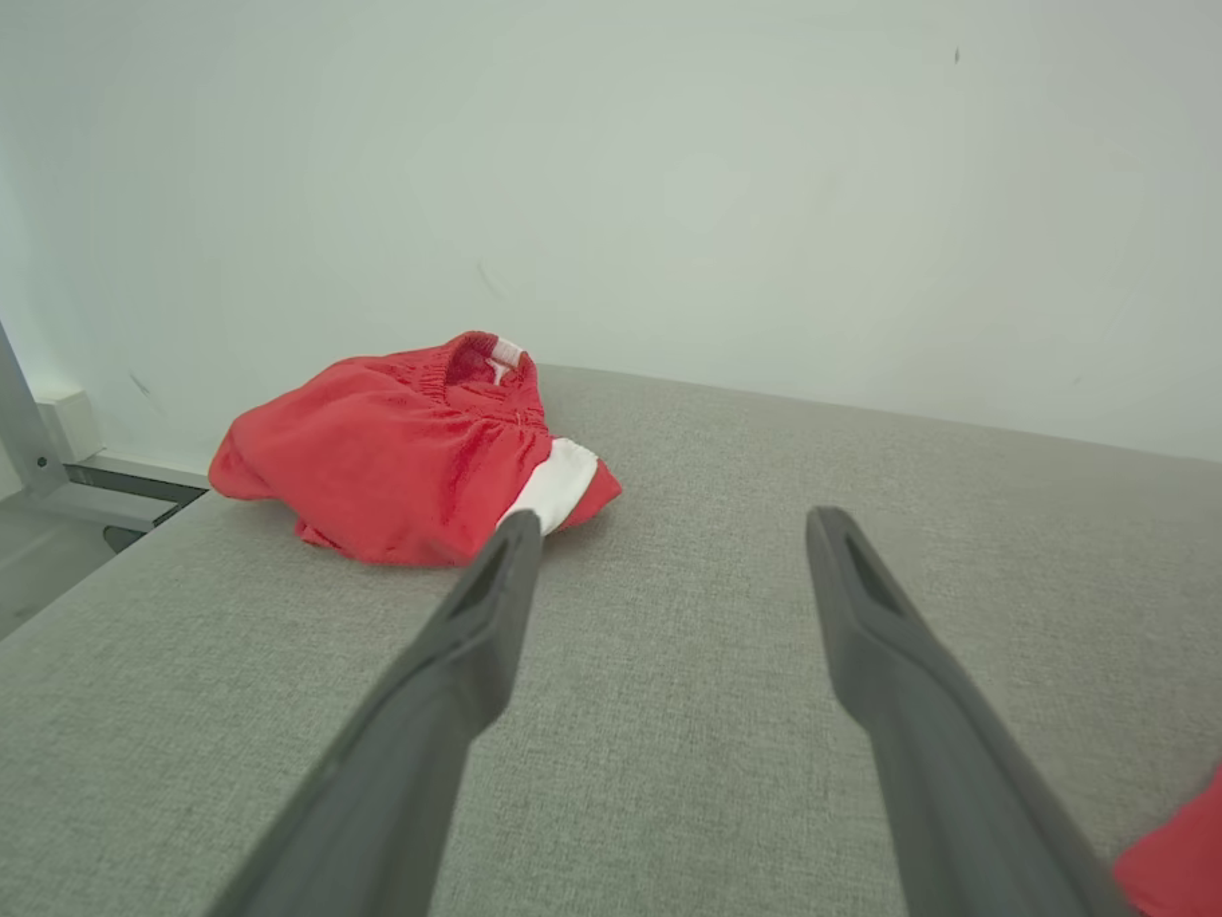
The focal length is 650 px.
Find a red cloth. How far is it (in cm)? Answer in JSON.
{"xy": [399, 447], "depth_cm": 26.7}
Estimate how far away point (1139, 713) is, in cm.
23.7
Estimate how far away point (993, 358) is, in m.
0.606
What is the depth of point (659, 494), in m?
0.334
